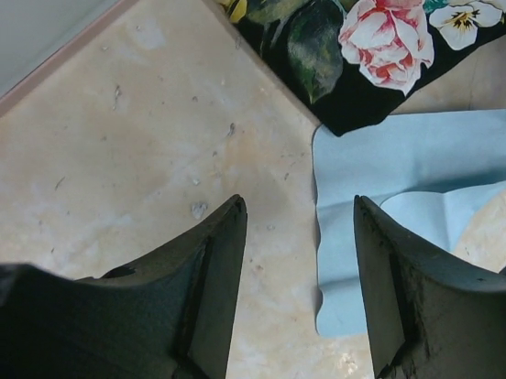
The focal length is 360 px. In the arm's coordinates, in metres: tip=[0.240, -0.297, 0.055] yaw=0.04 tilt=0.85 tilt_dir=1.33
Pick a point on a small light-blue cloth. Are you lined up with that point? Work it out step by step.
Small light-blue cloth: pixel (431, 167)
Spot straight below the gripper: (277, 191)
Offset right in the picture ≈ 0.096 m
Offset up in the picture ≈ 0.009 m
Picture right, in the arm's axes = (cos(yaw), sin(yaw)) = (cos(0.04), sin(0.04)) = (0.999, 0.040)
Picture up, in the arm's axes = (-sin(yaw), cos(yaw)) = (-0.040, 0.999)
Move = offset right * picture right + offset up * picture up = 0.096 * (0.999, 0.040) + 0.009 * (-0.040, 0.999) = (0.096, 0.013) m
Target = tip + move = (0.240, -0.297) + (0.096, 0.013) = (0.336, -0.284) m
Distance to move = sqrt(0.096^2 + 0.013^2) = 0.097 m
Lined up (within 0.02 m)? 0.097 >= 0.02, so no
